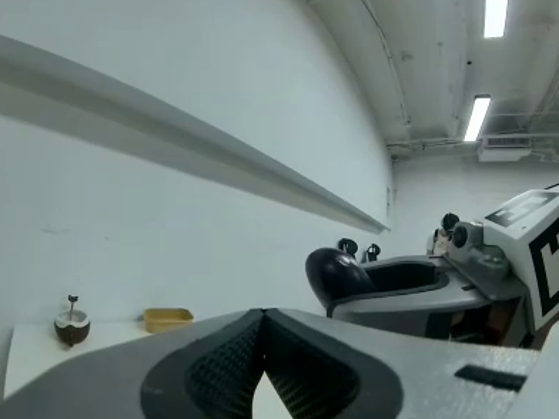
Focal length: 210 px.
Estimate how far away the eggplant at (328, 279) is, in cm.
15.1
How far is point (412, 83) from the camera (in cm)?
240.6
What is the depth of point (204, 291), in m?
0.900
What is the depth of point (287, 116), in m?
1.141
